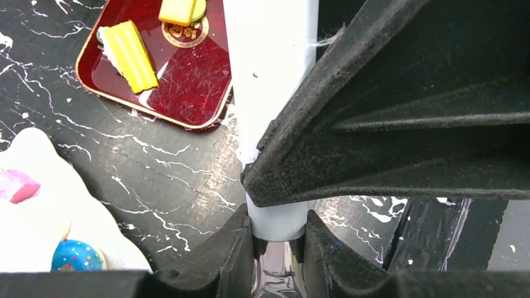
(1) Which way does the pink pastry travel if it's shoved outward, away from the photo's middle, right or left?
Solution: left
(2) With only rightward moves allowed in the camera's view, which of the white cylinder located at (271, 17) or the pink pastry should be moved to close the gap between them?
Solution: the pink pastry
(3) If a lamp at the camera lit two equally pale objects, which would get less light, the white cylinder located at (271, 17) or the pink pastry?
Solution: the pink pastry
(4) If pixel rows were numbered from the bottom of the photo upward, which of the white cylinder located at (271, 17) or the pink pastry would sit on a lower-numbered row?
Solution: the pink pastry
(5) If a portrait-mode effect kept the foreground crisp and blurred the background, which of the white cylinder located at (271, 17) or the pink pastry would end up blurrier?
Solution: the pink pastry
